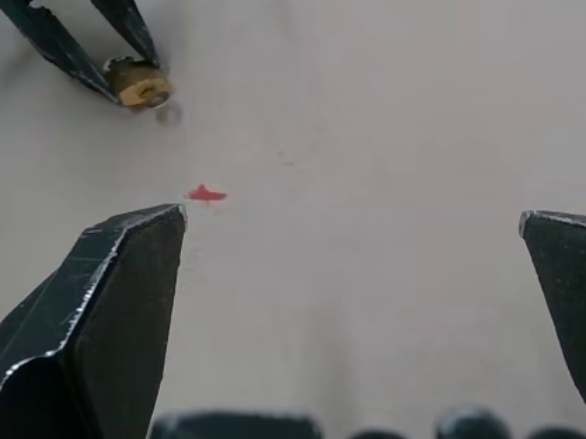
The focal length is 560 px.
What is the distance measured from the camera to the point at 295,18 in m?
0.28

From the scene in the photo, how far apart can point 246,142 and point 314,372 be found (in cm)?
10.4

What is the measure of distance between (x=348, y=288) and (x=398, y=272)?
18 millimetres

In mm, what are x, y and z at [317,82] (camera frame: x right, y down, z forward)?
(11, -63, 252)

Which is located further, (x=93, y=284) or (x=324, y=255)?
(x=324, y=255)

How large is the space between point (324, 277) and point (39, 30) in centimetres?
16.8

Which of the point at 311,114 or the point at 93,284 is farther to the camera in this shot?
the point at 311,114

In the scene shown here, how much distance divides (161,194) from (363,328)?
0.10 metres

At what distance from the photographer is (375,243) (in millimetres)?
202

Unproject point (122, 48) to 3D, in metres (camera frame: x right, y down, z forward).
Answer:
(-0.086, -0.087, 0.280)

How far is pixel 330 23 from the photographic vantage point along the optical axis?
0.898 ft

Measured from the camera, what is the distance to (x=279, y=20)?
0.915ft

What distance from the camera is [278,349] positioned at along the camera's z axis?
186 millimetres

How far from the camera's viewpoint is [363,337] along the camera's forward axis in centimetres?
18.4

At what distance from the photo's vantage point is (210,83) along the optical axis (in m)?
0.26

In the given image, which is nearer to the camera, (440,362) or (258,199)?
(440,362)

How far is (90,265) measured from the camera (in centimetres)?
6.9

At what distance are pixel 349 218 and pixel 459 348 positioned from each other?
6.2cm

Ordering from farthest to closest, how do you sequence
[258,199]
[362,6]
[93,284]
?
[362,6]
[258,199]
[93,284]

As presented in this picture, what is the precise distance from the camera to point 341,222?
0.21 m

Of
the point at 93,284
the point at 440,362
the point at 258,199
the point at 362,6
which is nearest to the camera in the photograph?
the point at 93,284

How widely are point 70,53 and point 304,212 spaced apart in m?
0.13

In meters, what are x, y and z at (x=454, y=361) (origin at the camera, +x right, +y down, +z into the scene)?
(0.051, 0.044, 0.173)
